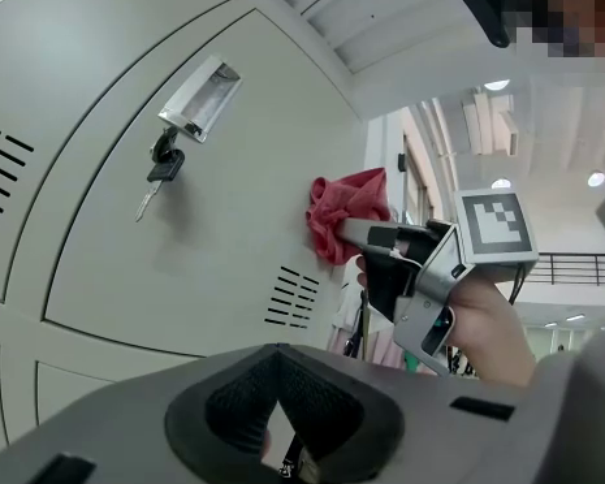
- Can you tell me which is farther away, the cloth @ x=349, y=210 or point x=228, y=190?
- My answer is the cloth @ x=349, y=210.
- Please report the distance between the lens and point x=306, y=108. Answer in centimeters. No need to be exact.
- I'd say 24 centimeters.
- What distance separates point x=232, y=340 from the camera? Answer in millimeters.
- That's 158 millimeters.
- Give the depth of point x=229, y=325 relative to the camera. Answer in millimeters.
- Roughly 157 millimeters from the viewpoint.
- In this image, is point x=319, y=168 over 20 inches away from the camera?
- Nope
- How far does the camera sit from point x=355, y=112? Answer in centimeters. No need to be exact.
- Its depth is about 34 centimeters.
